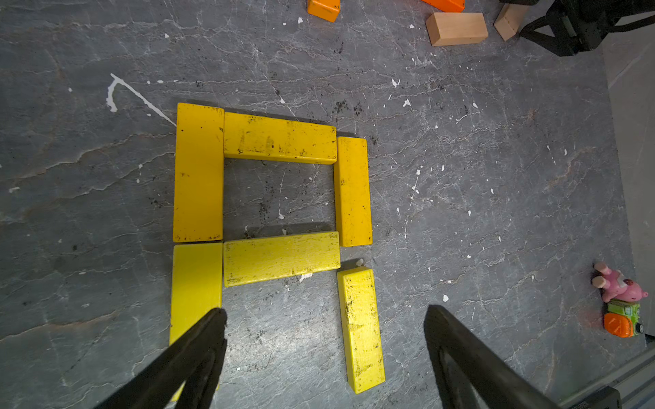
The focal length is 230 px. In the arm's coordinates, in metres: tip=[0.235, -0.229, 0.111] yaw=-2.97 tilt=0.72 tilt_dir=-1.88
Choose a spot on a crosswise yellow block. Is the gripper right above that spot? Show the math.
Crosswise yellow block: pixel (360, 324)
Where the gripper would land: (280, 281)
Gap right in the picture: about 0.065 m
Gap up in the picture: about -0.036 m
Picture right, in the arm's axes = (cos(yaw), sin(yaw)) = (cos(-2.97), sin(-2.97)) = (-0.985, -0.171)
Picture up, in the arm's axes = (-sin(yaw), cos(yaw)) = (0.171, -0.985)
Move = gap right * picture right + gap up * picture up = 0.065 * (-0.985, -0.171) + (-0.036) * (0.171, -0.985) = (-0.070, 0.024) m
Goal = tip + move = (0.235, -0.229) + (-0.070, 0.024) = (0.165, -0.205) m
Length of the move = sqrt((-0.070)^2 + 0.024^2) = 0.074 m
Lined up (within 0.02 m)? 0.074 >= 0.02, so no
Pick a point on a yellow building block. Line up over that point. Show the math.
Yellow building block: pixel (262, 138)
Where the gripper would land: (280, 281)
Gap right in the picture: about -0.021 m
Gap up in the picture: about 0.103 m
Picture right, in the arm's axes = (cos(yaw), sin(yaw)) = (cos(-2.97), sin(-2.97)) = (-0.985, -0.171)
Picture up, in the arm's axes = (-sin(yaw), cos(yaw)) = (0.171, -0.985)
Move = gap right * picture right + gap up * picture up = -0.021 * (-0.985, -0.171) + 0.103 * (0.171, -0.985) = (0.038, -0.098) m
Goal = tip + move = (0.235, -0.229) + (0.038, -0.098) = (0.273, -0.327) m
Length of the move = sqrt(0.038^2 + (-0.098)^2) = 0.105 m
Already lined up (within 0.02 m)? 0.105 >= 0.02, so no
